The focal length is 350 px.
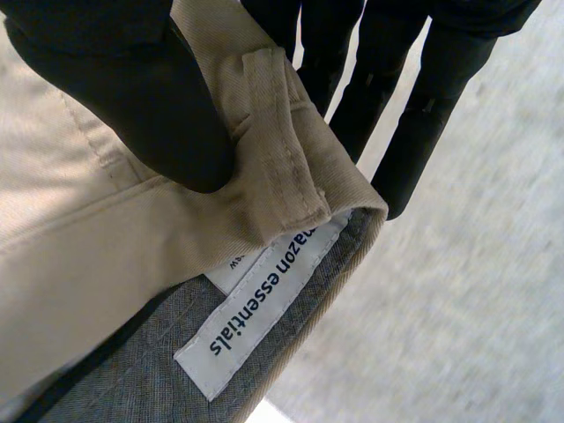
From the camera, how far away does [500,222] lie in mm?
508

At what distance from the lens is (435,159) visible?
1.723 ft

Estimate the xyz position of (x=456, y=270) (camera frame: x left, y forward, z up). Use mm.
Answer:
(-267, 520, -94)

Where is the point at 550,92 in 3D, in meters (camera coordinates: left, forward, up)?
(-0.391, 0.495, 0.168)

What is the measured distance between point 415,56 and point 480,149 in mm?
172

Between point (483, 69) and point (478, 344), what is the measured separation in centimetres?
41.0

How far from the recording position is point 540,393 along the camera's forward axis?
49.9 cm

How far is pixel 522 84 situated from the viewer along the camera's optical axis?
1.647ft

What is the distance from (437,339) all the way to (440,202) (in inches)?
8.26

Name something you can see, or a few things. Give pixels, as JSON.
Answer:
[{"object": "waistband", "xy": [274, 150]}, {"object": "white label", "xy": [265, 304]}]

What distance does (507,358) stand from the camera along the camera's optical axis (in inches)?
19.98

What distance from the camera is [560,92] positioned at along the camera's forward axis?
0.49 meters

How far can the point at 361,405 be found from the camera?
1.797 feet

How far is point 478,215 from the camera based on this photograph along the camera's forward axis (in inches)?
20.24

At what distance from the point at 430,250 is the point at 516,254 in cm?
12.0
